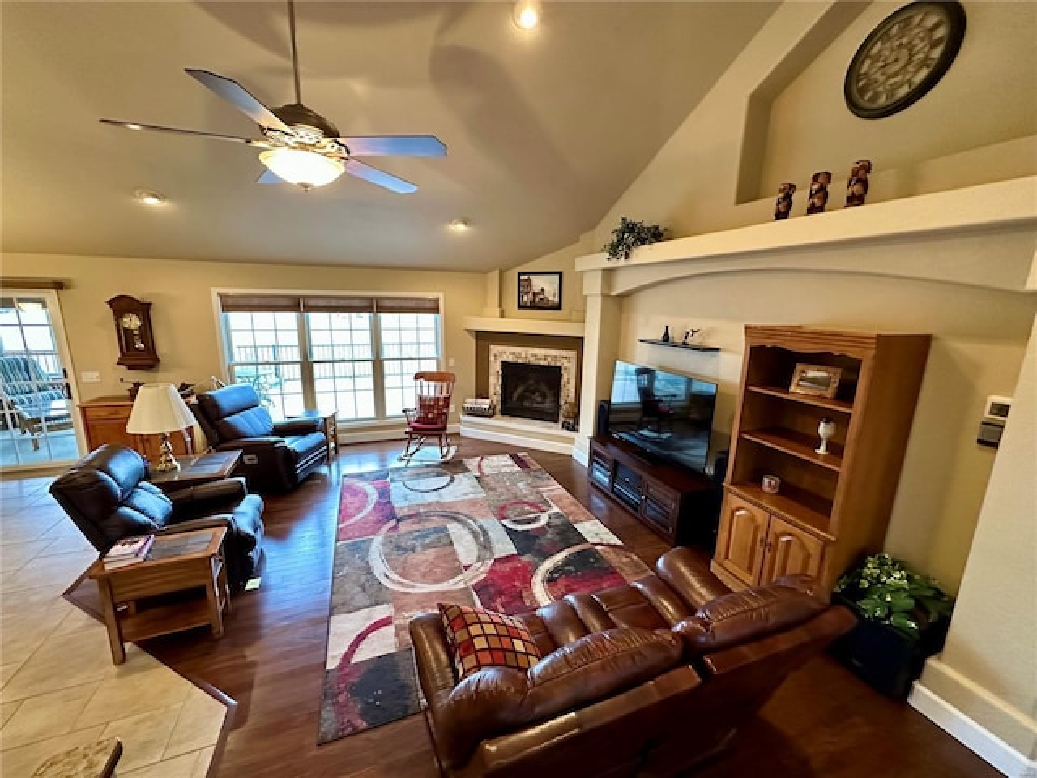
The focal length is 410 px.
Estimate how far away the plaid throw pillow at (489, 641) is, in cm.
153.2
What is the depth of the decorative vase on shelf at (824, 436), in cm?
248.2
